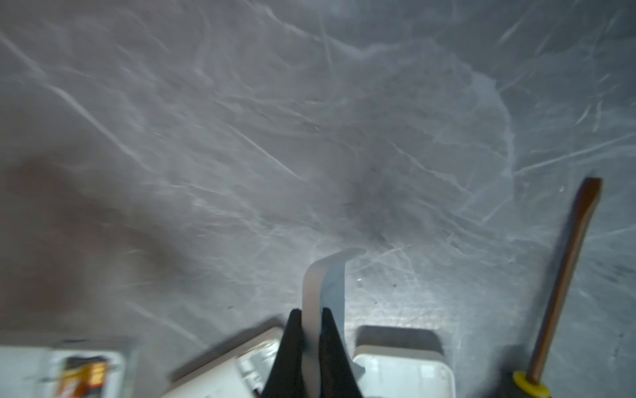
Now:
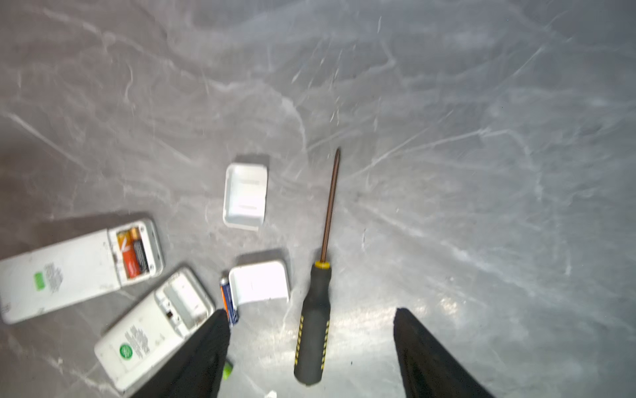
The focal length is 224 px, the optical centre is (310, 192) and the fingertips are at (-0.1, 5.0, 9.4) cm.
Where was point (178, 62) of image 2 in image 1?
[280, 10]
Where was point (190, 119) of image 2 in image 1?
[296, 106]
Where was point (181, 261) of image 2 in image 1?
[270, 314]
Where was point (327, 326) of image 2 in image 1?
out of view
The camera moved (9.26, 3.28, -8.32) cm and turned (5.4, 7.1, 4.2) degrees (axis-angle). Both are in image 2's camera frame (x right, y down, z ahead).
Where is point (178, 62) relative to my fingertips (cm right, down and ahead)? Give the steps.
Same point in image 1: (280, 10)
Lens distortion: small
With the camera's turn undone = (280, 10) rotated by (-5.4, -7.1, -4.2) degrees = (242, 42)
Parallax in x = 242 - 178 = 64 px
Pixels from centre = 242 - 310 = -68 px
Depth = (focal length × move right - pixels from centre × move ahead) / parallax = (224 × 9.26 - (-68) × (-8.32)) / 64 = (2074.24 - 565.76) / 64 = 1508.48 / 64 = 23.6 cm
Right of the camera ≈ -13.9 cm
Down from the camera ≈ -12.8 cm
Offset = (right, down, depth) - fingertips = (-13.9, -12.8, 23.6) - (-0.1, 5.0, 9.4) = (-13.8, -17.8, 14.2) cm
Between the fingers? no
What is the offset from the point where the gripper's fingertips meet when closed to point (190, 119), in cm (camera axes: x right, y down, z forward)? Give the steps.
Same point in image 1: (296, 106)
Lens distortion: small
With the camera's turn undone = (296, 106) rotated by (-5.4, -7.1, -4.2) degrees = (263, 130)
Parallax in x = 263 - 190 = 73 px
Pixels from centre = 263 - 310 = -47 px
Depth = (focal length × move right - pixels from centre × move ahead) / parallax = (224 × 9.26 - (-47) × (-8.32)) / 73 = (2074.24 - 391.04) / 73 = 1683.2 / 73 = 23.1 cm
Right of the camera ≈ -12.5 cm
Down from the camera ≈ -7.0 cm
Offset = (right, down, depth) - fingertips = (-12.5, -7.0, 23.1) - (-0.1, 5.0, 9.4) = (-12.4, -12.0, 13.7) cm
Between the fingers? no
